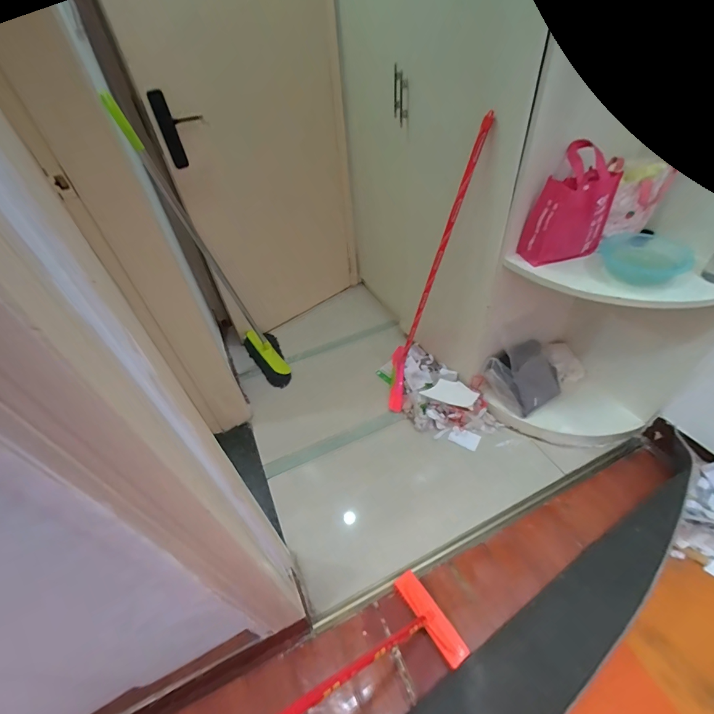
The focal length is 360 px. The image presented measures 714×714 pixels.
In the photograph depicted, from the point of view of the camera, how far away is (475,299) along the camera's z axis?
1268 millimetres

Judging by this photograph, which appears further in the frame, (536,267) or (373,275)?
(373,275)

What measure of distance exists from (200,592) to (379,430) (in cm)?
99.1

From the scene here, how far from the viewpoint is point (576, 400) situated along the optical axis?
1501 millimetres

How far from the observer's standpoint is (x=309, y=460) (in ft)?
4.777

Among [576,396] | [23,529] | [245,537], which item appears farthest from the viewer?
[576,396]

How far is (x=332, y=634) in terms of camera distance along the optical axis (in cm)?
104.2

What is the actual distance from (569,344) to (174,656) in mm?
1610

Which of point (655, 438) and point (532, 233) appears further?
point (655, 438)

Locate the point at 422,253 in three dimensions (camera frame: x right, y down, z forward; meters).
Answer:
(0.384, -0.604, 2.082)

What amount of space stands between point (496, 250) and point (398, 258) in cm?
107.0

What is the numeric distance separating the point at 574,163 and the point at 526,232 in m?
0.191

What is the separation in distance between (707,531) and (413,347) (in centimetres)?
120.5

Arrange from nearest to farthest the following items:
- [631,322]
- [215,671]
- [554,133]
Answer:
1. [554,133]
2. [215,671]
3. [631,322]

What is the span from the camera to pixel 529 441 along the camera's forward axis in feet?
4.693

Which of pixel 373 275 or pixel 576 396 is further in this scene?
pixel 373 275

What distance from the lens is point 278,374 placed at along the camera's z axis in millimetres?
1795

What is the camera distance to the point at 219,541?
52.0 cm

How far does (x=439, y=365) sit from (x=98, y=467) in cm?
146.3

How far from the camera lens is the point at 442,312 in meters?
1.380

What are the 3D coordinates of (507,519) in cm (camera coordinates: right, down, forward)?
(51.8, 56.1, 122.8)

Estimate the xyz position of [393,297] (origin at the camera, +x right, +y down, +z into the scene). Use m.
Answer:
(0.235, -0.388, 2.322)

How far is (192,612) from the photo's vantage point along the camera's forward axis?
2.042ft
